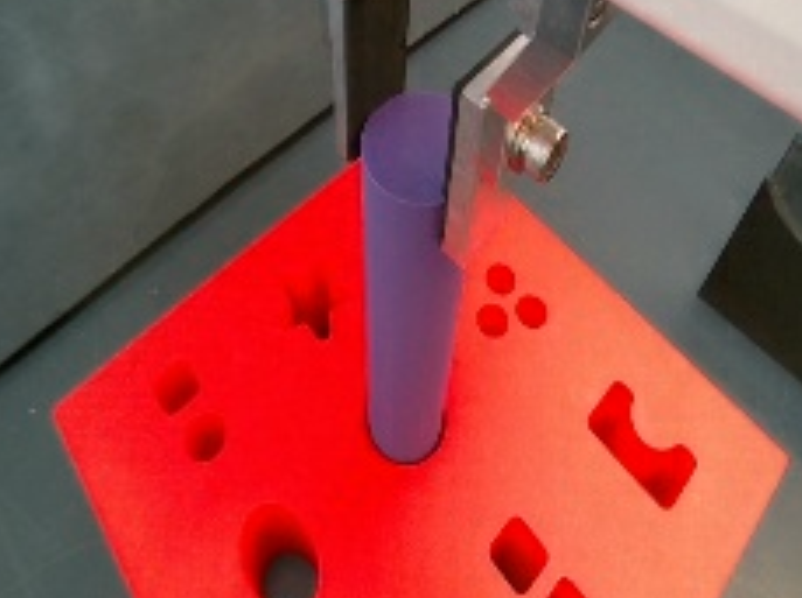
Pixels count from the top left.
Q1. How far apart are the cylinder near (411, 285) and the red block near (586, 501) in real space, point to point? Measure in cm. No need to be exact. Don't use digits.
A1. twelve centimetres

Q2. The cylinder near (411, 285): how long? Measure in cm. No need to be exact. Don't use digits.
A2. twelve centimetres

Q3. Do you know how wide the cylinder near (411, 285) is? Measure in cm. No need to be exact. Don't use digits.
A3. three centimetres

